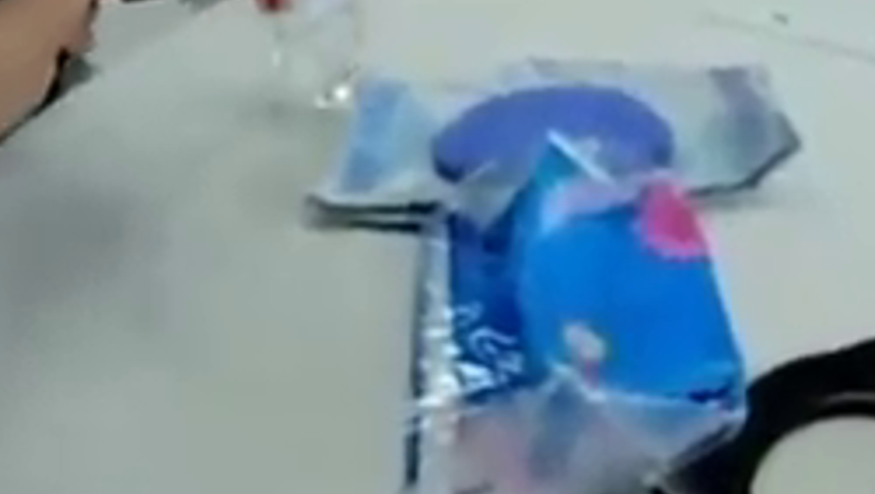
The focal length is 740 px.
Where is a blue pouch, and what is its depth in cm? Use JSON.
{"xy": [610, 397], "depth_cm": 18.3}
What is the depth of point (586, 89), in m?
0.36
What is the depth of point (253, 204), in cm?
35.6
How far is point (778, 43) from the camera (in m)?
0.41
